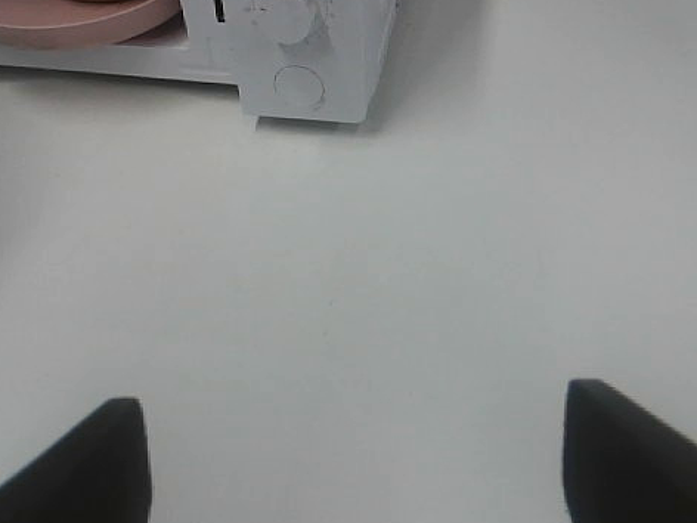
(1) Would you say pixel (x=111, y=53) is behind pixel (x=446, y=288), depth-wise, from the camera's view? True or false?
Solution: True.
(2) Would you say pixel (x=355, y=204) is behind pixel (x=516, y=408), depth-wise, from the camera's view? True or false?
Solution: True.
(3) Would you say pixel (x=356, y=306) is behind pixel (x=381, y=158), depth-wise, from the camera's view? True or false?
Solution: False.
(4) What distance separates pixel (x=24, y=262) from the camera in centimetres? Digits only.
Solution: 47.2
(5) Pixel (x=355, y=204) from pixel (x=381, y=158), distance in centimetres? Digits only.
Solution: 4.9
